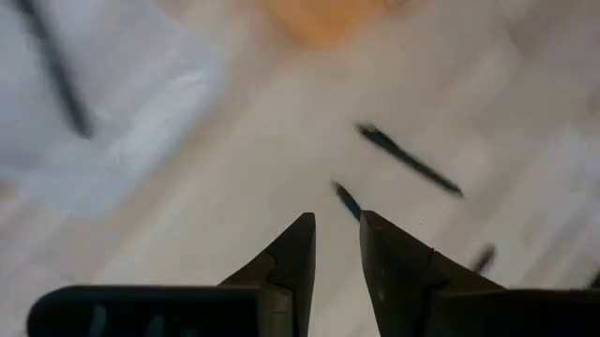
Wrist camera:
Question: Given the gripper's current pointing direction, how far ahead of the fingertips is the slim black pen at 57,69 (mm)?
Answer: 158 millimetres

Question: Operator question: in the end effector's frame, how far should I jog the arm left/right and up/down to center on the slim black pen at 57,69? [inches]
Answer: 8.2 inches left / 2.0 inches up

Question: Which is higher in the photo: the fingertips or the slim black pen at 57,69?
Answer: the slim black pen at 57,69

